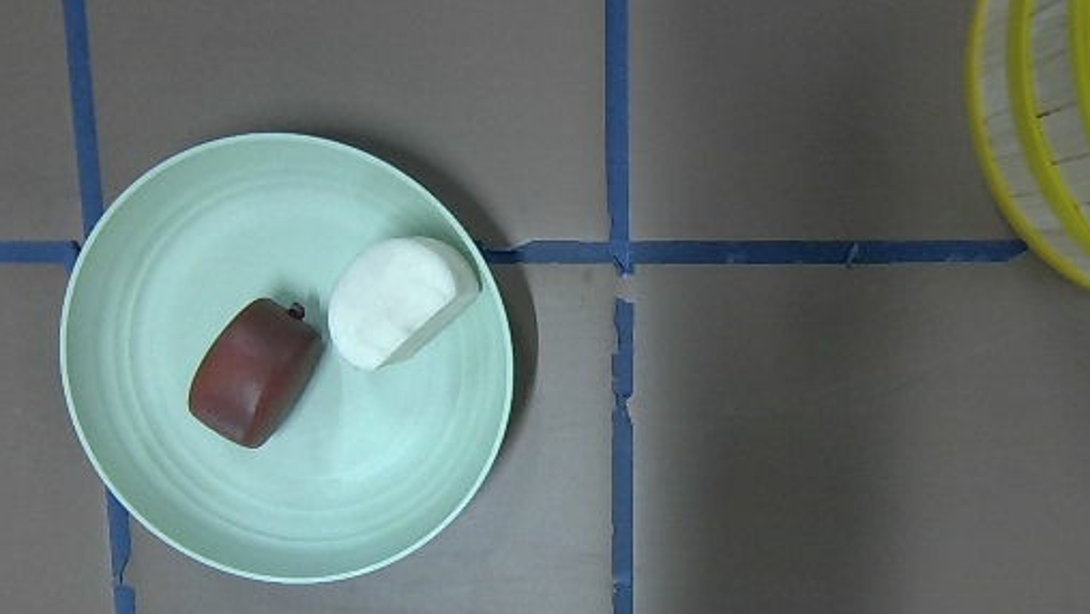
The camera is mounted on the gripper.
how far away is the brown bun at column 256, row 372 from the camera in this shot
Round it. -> roughly 42 centimeters
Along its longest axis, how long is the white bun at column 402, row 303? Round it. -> roughly 6 centimeters
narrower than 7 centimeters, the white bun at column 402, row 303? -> yep
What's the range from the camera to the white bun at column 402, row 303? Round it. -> roughly 42 centimeters
